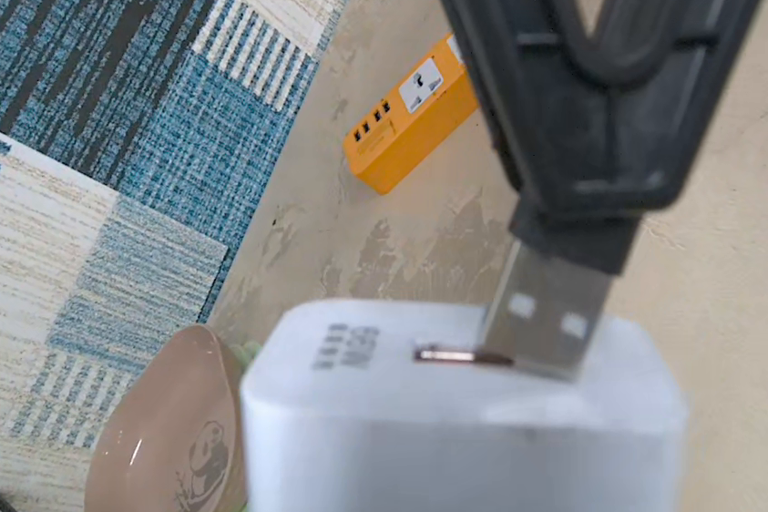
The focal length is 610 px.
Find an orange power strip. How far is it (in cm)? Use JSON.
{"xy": [424, 108], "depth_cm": 43.9}
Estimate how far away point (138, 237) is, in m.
0.542
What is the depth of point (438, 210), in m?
0.426
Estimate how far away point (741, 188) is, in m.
0.301
